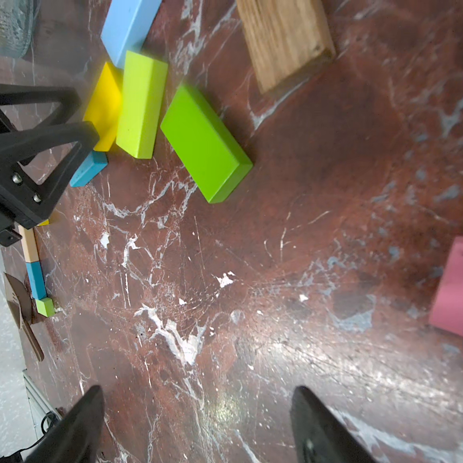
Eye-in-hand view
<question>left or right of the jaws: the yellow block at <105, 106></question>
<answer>Left</answer>
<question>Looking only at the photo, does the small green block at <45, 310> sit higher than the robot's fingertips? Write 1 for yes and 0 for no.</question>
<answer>1</answer>
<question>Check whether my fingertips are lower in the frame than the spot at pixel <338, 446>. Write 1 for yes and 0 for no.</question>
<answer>0</answer>
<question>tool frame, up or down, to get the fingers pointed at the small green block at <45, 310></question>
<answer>Down</answer>
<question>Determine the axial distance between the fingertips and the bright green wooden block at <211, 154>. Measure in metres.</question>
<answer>Around 0.092 metres</answer>
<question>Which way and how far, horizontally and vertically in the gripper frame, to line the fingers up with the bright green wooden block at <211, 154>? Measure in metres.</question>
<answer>Right by 0.007 metres, up by 0.061 metres</answer>
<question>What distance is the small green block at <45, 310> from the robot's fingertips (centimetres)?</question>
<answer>Around 42.7 centimetres</answer>
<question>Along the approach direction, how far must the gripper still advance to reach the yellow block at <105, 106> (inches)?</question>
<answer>Around 6.8 inches</answer>
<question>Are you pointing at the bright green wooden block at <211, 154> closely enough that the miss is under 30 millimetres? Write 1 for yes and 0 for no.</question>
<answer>0</answer>
